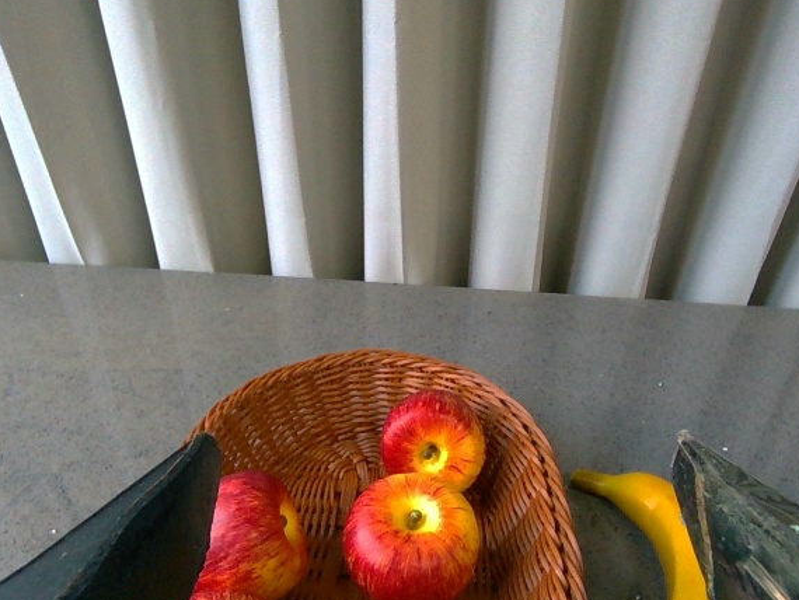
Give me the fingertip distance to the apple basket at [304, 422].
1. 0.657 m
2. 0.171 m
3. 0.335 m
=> 3
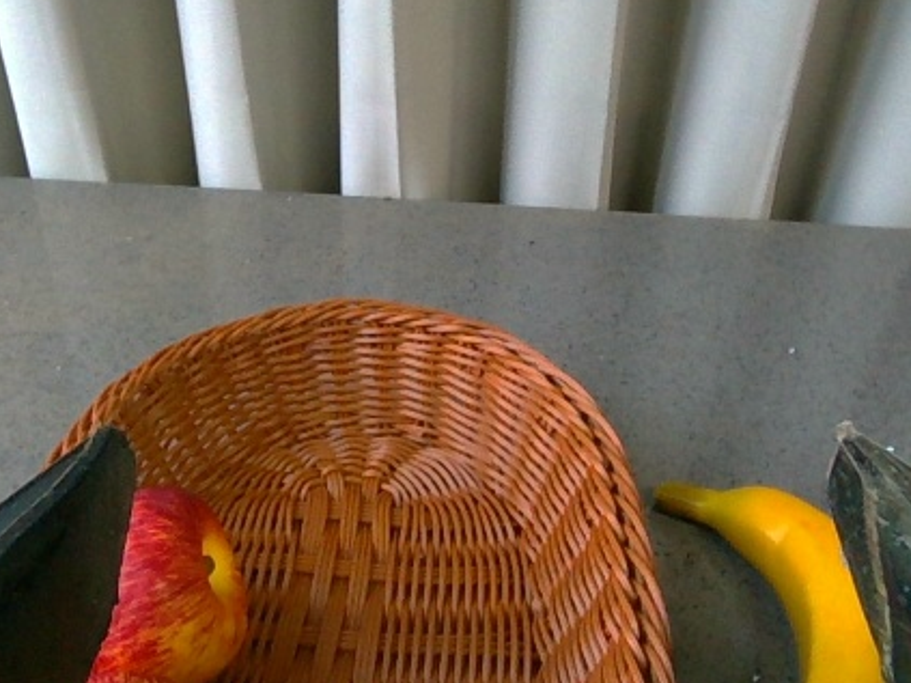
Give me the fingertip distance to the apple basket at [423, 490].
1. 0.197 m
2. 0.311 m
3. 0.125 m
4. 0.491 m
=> 2
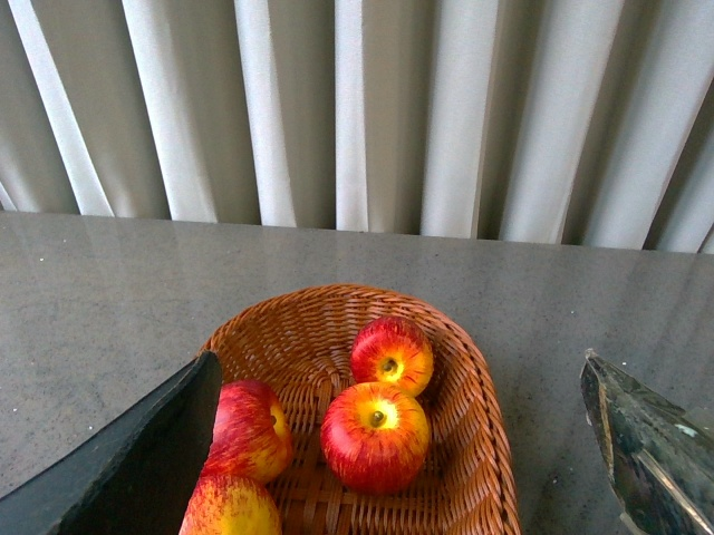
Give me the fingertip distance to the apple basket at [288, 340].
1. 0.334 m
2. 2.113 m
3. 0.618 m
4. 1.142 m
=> 1
